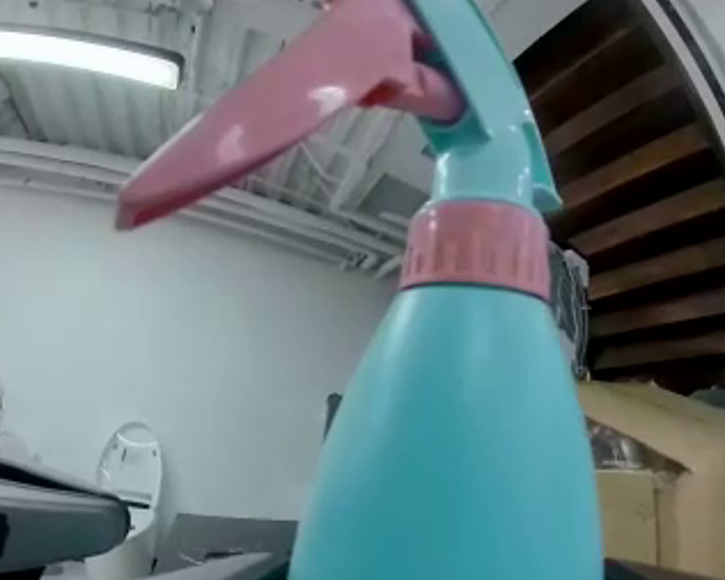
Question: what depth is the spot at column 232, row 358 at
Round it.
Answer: around 242 centimeters

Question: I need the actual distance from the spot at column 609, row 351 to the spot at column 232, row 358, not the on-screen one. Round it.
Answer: around 258 centimeters

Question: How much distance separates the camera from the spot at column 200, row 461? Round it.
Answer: around 208 centimeters

